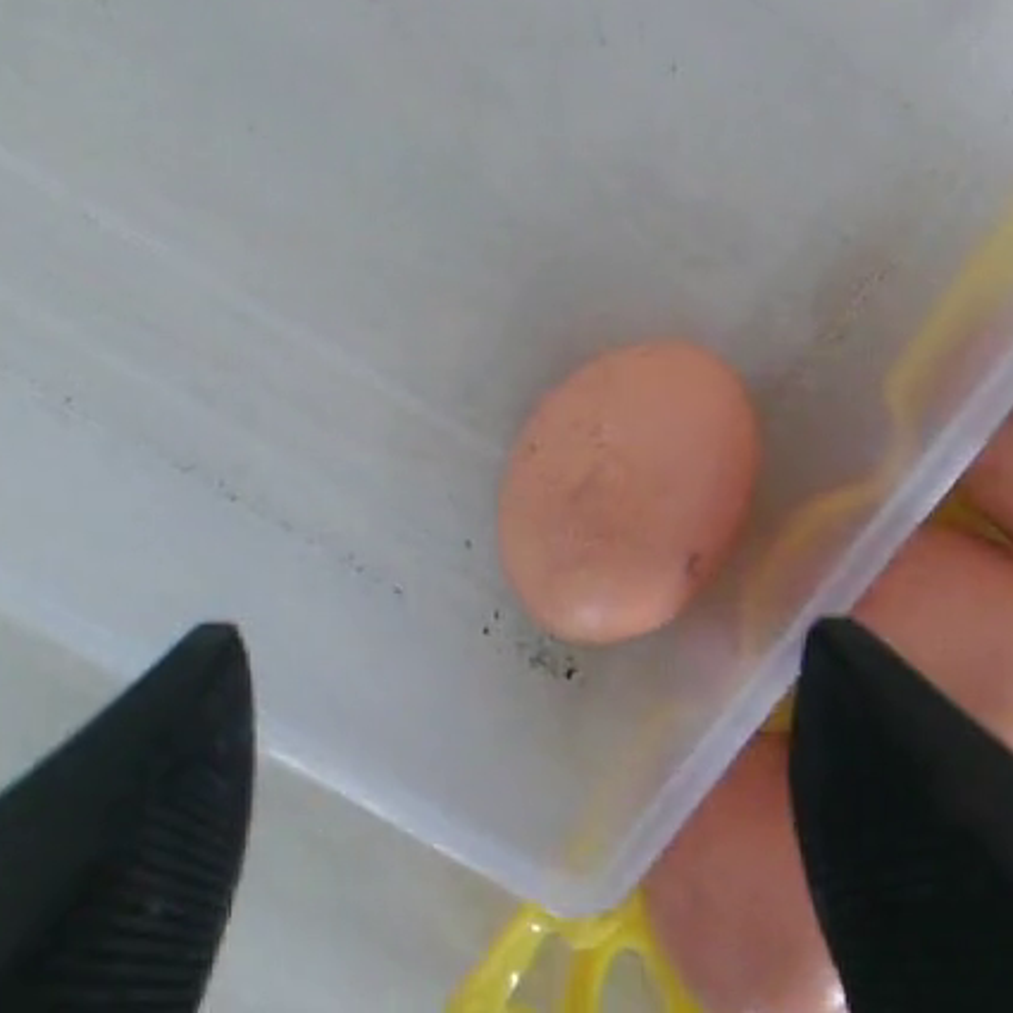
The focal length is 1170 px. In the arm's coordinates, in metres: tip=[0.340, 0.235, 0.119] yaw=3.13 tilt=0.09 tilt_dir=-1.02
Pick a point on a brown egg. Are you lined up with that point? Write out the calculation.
Brown egg: pixel (635, 463)
Spot straight below the gripper: (545, 461)
Gap right in the image ≈ 0.014 m
Gap up in the image ≈ 0.001 m
Image right, in the arm's axes = (cos(yaw), sin(yaw)) = (cos(3.13), sin(3.13)) = (-1.000, 0.012)
Image up, in the arm's axes = (-sin(yaw), cos(yaw)) = (-0.012, -1.000)
Move = gap right × image right + gap up × image up = 0.014 × (-1.000, 0.012) + 0.001 × (-0.012, -1.000) = (-0.014, -0.001) m
Target = tip + move = (0.340, 0.235) + (-0.014, -0.001) = (0.326, 0.234) m
Length of the move = √((-0.014)² + (-0.001)²) = 0.014 m
Lined up (within 0.02 m)? 0.014 < 0.02, so yes
